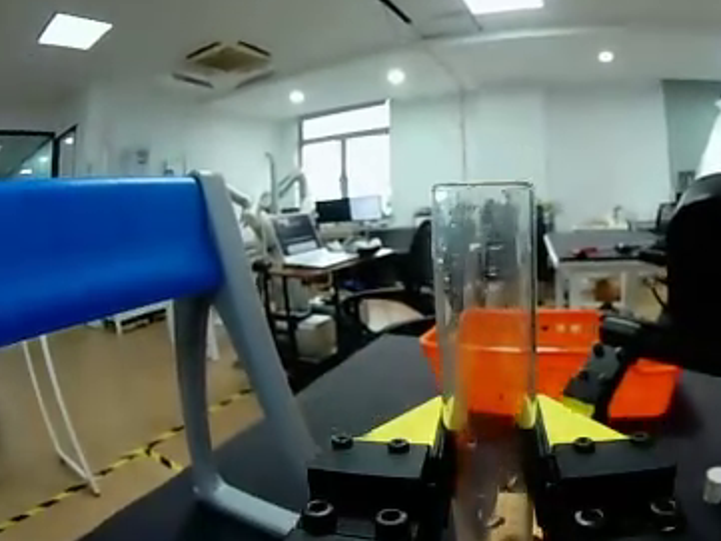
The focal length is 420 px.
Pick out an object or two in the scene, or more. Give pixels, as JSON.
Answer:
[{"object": "upright tube", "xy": [486, 284]}]

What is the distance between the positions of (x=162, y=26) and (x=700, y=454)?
12.937 ft

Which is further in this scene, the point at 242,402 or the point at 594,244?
the point at 242,402

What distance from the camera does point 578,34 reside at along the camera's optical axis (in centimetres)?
303.2

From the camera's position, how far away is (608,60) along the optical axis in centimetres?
356.8

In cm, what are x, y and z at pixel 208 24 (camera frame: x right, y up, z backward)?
(-142.8, 195.0, -298.9)

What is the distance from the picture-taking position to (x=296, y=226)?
2.313m

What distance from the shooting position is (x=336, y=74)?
438.9 centimetres

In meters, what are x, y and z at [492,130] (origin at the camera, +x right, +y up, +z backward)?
(1.607, 1.773, -4.959)

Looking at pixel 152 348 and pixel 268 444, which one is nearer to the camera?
pixel 268 444

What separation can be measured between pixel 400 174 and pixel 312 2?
3113mm

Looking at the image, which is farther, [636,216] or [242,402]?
[636,216]

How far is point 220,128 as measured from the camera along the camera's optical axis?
5356 mm

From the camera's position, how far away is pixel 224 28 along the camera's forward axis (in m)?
3.120

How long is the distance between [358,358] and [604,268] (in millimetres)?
1263

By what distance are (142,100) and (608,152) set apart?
5622mm

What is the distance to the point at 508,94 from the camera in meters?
4.787

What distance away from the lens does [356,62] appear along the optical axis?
4025 mm
